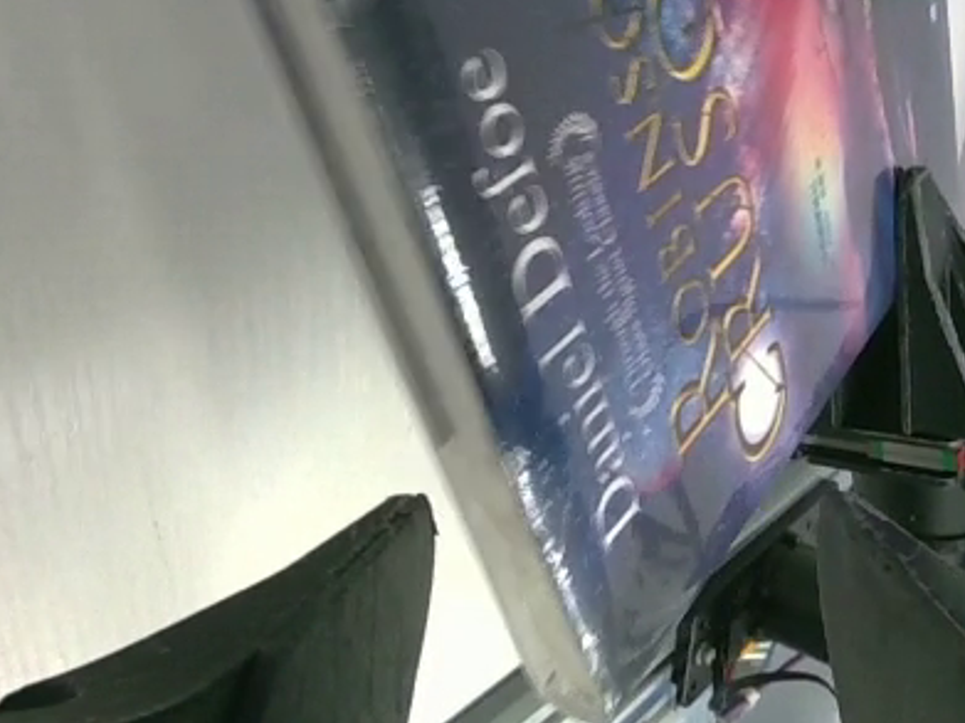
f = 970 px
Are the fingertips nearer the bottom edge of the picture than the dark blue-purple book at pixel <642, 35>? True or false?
True
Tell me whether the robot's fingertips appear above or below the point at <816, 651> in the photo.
Above
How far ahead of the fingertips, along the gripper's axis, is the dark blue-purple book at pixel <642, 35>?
6.3 centimetres
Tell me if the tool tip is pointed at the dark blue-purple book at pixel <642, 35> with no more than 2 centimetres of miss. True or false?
False
